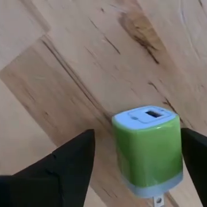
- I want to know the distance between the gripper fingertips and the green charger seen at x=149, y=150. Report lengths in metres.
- 0.025 m.
